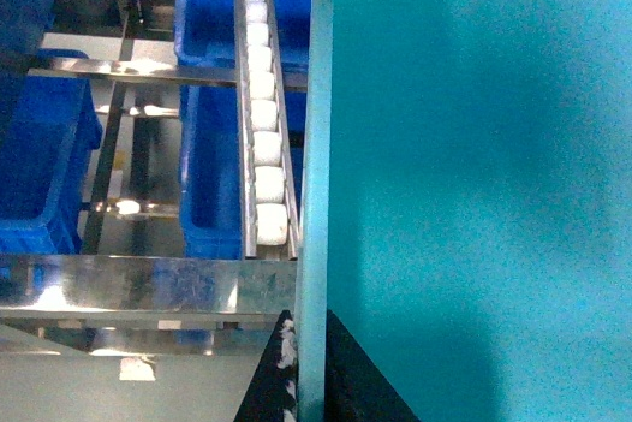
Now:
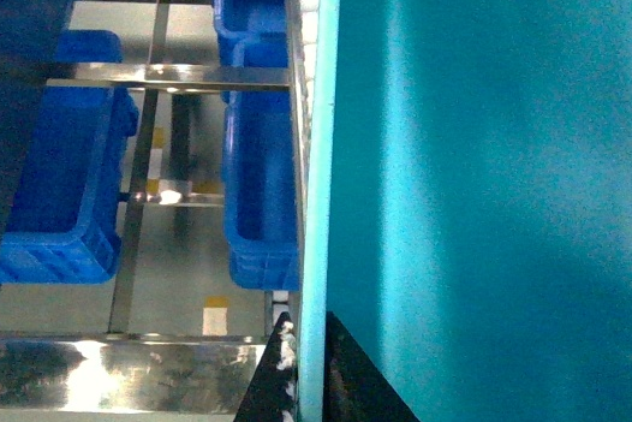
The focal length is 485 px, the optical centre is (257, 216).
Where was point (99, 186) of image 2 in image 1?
[64, 182]
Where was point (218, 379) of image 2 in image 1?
[171, 284]
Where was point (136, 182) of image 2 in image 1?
[97, 193]
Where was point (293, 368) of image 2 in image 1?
on the gripper
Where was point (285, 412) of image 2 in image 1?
on the gripper
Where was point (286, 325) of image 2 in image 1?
on the gripper
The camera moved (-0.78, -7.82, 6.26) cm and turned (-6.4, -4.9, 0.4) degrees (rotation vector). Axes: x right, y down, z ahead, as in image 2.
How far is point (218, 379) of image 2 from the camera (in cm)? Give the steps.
Match in image 1: (171, 284)
Lens distortion: small
With the camera's turn undone = (171, 284) rotated by (6.4, 4.9, -0.4) degrees = (214, 229)
Shift in y = 229 - 379 = -150 px
Pixels from centre = 229 - 216 = 13 px
Depth = (focal length * move down - pixels from centre * move ahead) / shift = (485 * (-7.82) - 13 * 6.26) / (-150) = (-3792.7 - 81.38) / (-150) = -3874.08 / (-150) = 25.8 cm
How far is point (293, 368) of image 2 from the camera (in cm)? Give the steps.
Match in image 1: it moves with the camera, so can't triangulate
Estimated depth ~ 7.8 cm
